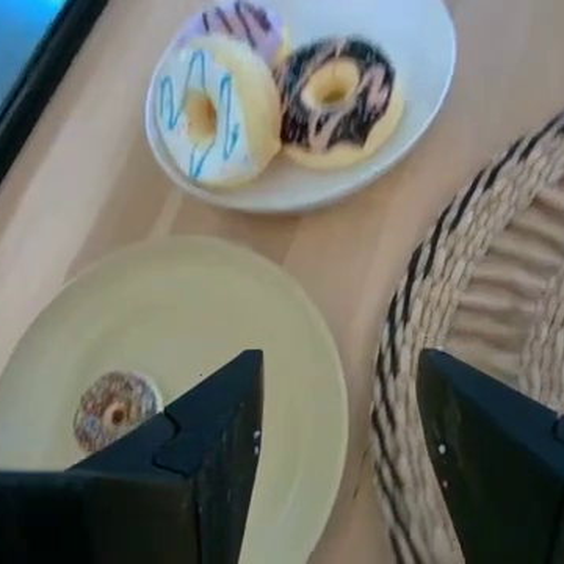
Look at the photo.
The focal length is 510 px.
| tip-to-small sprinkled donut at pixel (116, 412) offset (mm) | 94 left, 91 down and 121 forward |
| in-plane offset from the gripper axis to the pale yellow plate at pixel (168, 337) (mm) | 73 left and 66 down |
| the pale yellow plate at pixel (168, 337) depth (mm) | 279 |
